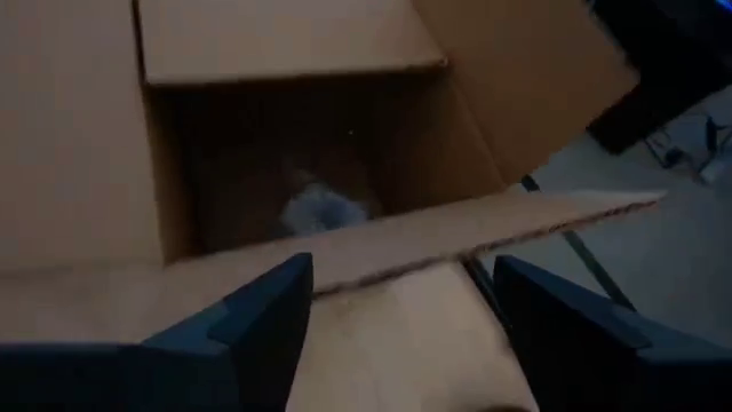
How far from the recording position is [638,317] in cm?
6.9

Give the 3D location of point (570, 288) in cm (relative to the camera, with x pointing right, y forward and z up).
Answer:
(4.4, 8.1, -1.8)

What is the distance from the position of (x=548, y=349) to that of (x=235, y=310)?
6.5 centimetres

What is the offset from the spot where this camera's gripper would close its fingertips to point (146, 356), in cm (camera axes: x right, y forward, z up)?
(-3.4, -7.0, 0.3)

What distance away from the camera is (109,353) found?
3.4 centimetres

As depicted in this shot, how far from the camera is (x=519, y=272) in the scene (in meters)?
0.091

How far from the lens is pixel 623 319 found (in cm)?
6.7

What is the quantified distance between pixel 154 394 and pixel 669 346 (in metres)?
0.073

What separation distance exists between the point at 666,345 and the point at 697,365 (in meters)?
0.011

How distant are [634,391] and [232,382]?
6.3cm

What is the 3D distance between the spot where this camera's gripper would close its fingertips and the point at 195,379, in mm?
70

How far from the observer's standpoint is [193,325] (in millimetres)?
63

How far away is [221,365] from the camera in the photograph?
5.4 cm

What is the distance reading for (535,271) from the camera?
92 mm

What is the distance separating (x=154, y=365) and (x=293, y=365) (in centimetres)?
5.3

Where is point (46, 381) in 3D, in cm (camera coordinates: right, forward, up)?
(-3.0, 3.5, -1.6)

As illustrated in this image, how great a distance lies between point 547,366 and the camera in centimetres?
8.0

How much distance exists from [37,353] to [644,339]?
81mm

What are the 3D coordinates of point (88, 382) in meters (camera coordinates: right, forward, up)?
(-0.026, 0.034, -0.016)

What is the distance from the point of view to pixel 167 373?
0.042 metres
